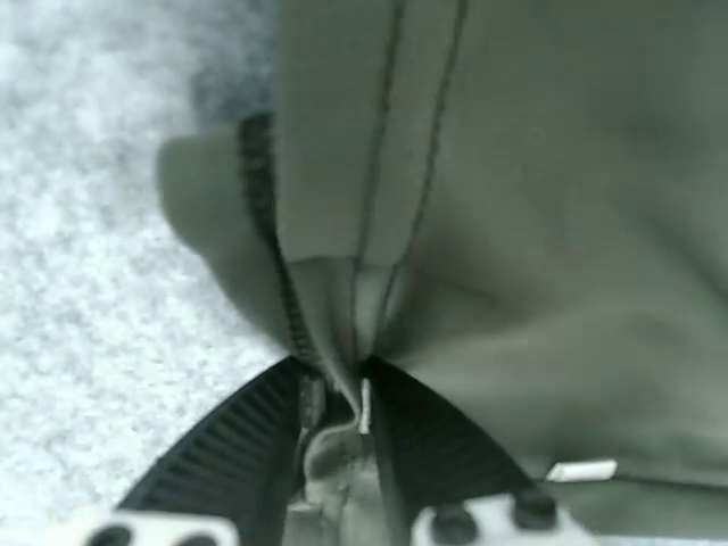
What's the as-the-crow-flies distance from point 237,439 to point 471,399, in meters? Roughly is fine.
0.07 m

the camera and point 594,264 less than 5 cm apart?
No

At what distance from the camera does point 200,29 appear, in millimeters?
85 mm

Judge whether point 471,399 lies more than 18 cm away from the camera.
No

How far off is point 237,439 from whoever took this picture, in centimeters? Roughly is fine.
9 cm

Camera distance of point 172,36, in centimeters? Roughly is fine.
9 cm

